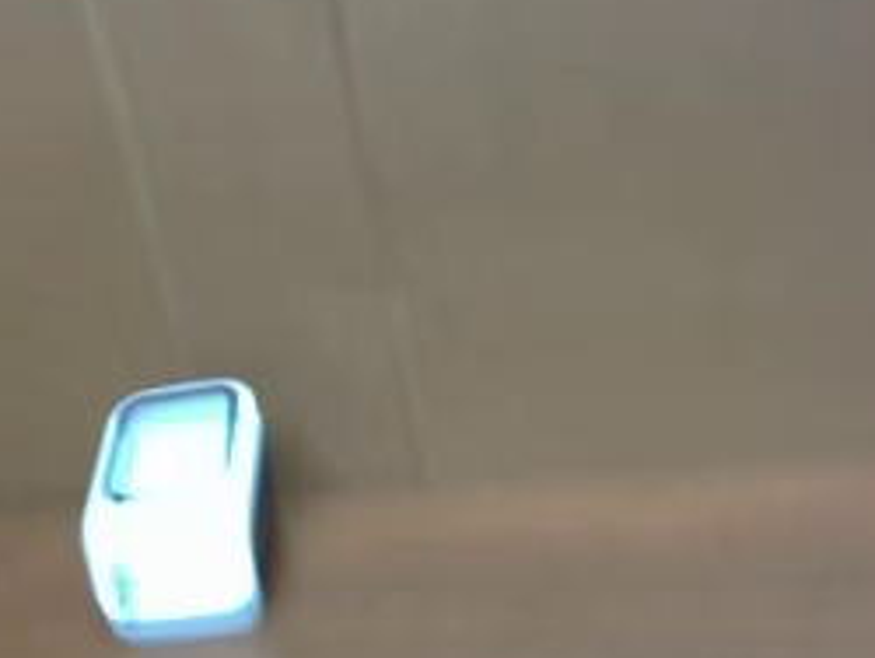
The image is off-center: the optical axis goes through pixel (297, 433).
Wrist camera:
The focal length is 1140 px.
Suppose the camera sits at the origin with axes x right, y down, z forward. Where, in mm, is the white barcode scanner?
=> (-64, 41, 586)
